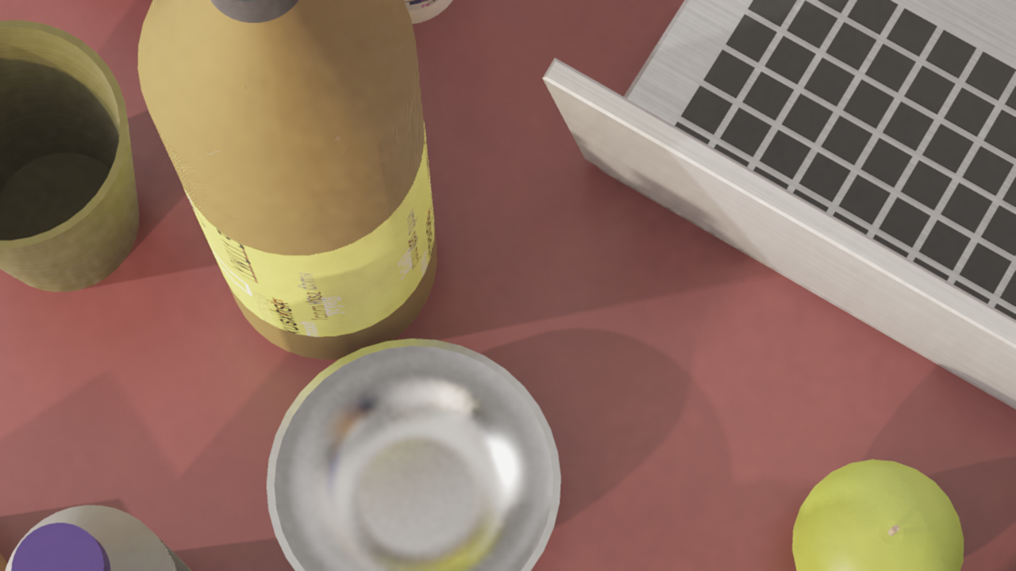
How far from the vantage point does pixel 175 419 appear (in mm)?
891

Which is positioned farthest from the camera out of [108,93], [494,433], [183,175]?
[494,433]

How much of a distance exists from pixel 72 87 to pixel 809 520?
33.5cm

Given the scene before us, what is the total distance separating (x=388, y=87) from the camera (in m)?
0.672

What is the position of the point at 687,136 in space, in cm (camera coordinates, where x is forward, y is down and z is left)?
(71.5, -4.9, -5.9)

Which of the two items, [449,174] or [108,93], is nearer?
[108,93]

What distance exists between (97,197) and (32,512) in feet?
0.506

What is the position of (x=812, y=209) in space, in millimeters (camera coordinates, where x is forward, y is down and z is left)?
(708, -25, -99)

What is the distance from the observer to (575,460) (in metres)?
0.887

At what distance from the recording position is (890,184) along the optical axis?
35.65 inches

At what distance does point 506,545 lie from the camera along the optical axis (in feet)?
2.841

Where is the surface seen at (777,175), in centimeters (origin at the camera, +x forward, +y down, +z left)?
(90.7, -4.6, -11.3)

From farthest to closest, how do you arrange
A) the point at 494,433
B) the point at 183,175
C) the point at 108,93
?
the point at 494,433 → the point at 108,93 → the point at 183,175

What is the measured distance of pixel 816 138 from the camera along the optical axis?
91.1cm

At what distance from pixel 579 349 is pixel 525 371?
0.081ft

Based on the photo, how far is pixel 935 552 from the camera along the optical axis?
0.821 meters

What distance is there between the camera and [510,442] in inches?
34.51

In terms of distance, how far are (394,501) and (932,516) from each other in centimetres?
21.4

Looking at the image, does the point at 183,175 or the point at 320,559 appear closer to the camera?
the point at 183,175

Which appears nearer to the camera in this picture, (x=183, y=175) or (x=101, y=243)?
(x=183, y=175)

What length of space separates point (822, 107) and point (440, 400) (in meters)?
0.204

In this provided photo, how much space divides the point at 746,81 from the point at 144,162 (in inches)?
10.15

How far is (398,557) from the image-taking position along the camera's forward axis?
872 millimetres
